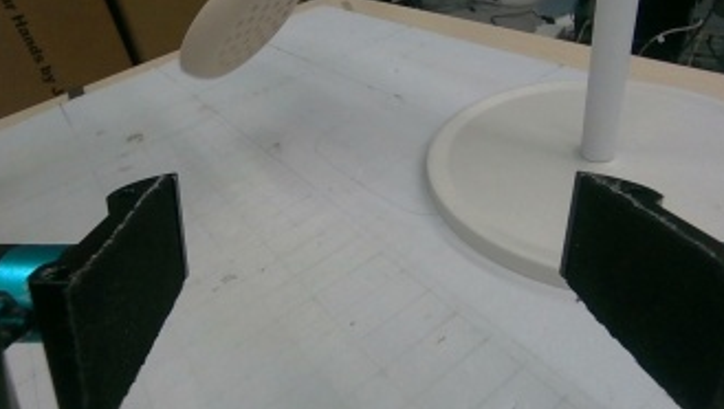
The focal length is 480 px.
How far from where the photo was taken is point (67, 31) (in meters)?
1.353

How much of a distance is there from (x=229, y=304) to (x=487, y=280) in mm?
140

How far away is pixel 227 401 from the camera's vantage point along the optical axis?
22.0cm

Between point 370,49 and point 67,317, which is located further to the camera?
point 370,49

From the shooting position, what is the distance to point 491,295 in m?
0.248

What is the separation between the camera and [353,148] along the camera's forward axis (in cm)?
37.2

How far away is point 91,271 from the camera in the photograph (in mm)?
67

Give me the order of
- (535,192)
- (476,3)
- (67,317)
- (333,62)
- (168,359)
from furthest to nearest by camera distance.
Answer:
(476,3)
(333,62)
(535,192)
(168,359)
(67,317)

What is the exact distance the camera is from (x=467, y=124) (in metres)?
0.356

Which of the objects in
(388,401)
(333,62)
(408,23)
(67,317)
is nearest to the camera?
(67,317)

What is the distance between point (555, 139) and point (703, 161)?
0.258ft

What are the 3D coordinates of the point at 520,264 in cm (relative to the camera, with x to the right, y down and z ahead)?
(8.0, 3.1, 25.4)

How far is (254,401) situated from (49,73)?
1.548 m

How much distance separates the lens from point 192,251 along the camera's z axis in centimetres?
30.3

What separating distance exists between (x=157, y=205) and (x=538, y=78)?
0.393 metres

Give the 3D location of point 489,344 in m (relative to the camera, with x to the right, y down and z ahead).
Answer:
(0.058, 0.064, 0.228)

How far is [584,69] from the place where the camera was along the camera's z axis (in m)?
0.419

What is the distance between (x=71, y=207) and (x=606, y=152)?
384mm

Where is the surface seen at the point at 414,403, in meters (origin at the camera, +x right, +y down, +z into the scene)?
(0.022, 0.084, 0.210)

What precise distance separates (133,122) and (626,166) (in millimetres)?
432

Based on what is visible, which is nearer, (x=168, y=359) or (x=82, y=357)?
(x=82, y=357)

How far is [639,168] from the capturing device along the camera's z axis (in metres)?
0.290

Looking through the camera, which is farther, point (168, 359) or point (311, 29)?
point (311, 29)
